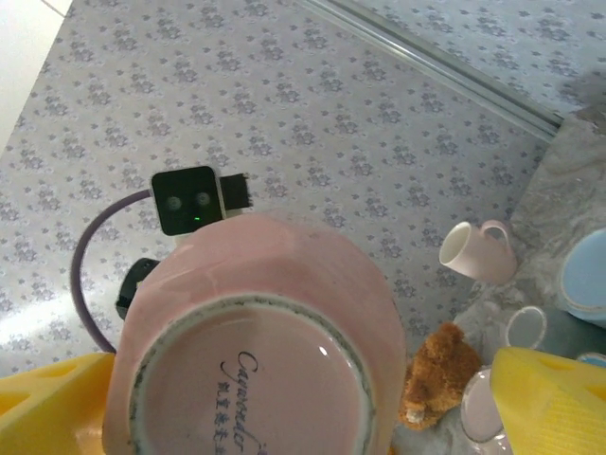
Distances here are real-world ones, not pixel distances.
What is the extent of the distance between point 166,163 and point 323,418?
726 mm

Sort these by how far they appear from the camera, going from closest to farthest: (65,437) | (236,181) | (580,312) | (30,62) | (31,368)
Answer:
1. (65,437)
2. (236,181)
3. (580,312)
4. (31,368)
5. (30,62)

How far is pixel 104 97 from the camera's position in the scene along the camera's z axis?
2.353 feet

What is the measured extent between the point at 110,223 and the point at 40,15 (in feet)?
6.33

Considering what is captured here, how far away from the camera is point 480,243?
58.2cm

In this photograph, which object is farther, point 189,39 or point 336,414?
point 189,39

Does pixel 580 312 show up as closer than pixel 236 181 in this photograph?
No

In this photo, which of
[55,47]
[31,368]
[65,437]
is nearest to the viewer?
[65,437]

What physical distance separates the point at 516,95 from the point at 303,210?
1.507 feet

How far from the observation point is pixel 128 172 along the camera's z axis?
728 millimetres

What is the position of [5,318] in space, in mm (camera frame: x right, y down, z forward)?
(-612, 184, 749)

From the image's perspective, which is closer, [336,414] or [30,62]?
[336,414]

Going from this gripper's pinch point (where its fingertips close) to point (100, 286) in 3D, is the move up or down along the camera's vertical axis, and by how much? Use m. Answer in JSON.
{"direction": "down", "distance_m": 0.084}

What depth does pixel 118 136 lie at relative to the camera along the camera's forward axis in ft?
2.37

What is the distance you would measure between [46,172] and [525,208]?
3.002 ft

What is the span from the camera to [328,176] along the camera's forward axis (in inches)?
28.81

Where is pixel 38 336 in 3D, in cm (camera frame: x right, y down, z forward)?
(-54.7, 22.4, 75.2)

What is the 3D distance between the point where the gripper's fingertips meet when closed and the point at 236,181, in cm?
17.1

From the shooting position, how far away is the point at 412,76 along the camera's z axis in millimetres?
719

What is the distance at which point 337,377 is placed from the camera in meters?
0.07

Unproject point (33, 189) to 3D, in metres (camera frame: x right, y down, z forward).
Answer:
(-0.540, -0.077, 0.730)

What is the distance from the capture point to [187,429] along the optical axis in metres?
0.08

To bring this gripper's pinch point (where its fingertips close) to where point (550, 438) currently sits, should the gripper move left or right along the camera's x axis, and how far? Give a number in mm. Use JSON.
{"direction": "right", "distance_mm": 48}

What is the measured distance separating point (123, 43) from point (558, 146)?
835mm

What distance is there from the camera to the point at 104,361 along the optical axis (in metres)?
0.09

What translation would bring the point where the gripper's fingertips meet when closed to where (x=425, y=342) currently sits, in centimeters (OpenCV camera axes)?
(18.3, 13.8, 46.5)
